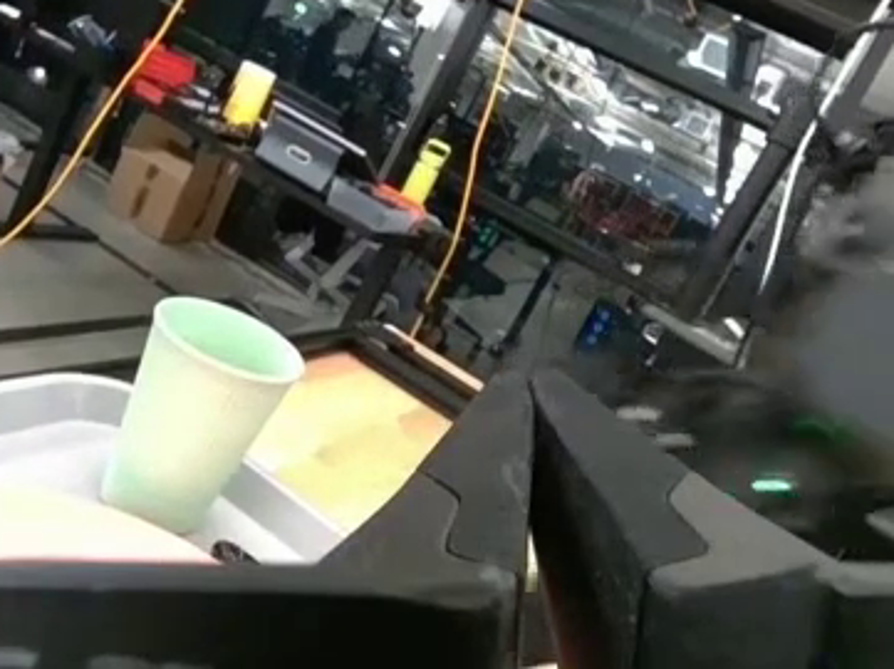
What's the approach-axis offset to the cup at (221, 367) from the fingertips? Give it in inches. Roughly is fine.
10in.
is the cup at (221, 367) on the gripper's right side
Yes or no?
No.
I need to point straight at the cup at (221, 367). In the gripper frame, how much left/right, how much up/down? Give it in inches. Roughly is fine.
5in left and 5in down.
